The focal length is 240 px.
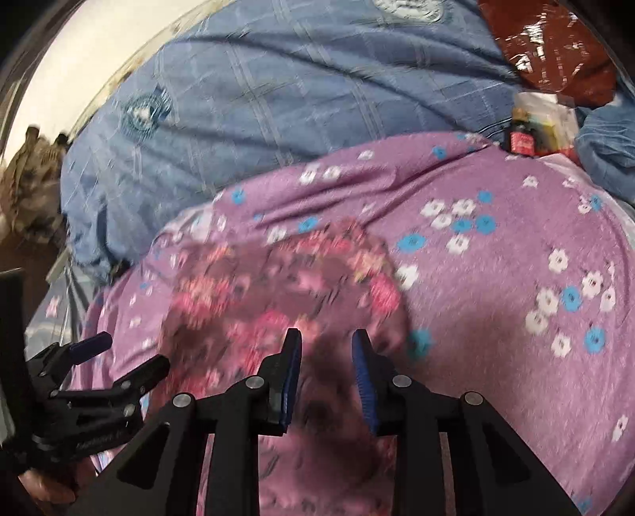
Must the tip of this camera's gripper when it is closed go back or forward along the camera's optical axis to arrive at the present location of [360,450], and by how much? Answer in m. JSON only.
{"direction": "back", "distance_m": 0.035}

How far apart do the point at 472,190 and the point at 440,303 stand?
0.152 m

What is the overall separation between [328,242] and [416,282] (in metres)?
0.085

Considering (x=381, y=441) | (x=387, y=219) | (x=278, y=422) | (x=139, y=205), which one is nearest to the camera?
(x=278, y=422)

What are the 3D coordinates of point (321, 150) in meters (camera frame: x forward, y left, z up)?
(0.341, 0.001, 0.187)

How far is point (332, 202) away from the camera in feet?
0.925

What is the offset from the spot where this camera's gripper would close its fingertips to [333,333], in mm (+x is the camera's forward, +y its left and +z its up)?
(13, -5, 0)

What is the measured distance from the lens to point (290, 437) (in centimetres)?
10.3

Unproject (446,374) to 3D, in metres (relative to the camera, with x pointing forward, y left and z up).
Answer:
(0.131, -0.078, -0.064)

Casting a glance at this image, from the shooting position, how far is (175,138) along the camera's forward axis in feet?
1.112

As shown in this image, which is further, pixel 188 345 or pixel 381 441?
pixel 188 345

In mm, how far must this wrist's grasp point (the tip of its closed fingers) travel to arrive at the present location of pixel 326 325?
19

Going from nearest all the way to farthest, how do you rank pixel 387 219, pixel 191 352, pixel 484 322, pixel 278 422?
pixel 278 422
pixel 484 322
pixel 191 352
pixel 387 219

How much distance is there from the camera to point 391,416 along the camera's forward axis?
64 millimetres

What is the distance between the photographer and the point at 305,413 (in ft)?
0.361

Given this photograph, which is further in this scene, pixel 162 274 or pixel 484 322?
pixel 162 274

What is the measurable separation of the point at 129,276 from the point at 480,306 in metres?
0.624

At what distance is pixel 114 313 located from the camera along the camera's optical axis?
0.333 m

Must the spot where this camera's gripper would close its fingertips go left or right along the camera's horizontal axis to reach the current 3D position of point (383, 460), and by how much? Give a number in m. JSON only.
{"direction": "right", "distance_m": 0.029}

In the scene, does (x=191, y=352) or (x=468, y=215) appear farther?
(x=468, y=215)

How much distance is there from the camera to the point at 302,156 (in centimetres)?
34.8

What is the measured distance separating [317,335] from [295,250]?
0.075m

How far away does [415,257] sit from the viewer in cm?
19.6

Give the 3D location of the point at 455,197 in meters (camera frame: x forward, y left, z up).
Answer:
(0.224, -0.142, 0.080)

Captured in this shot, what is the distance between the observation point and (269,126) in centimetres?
32.9

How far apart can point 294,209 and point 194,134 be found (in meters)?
0.257

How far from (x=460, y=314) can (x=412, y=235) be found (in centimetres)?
9.1
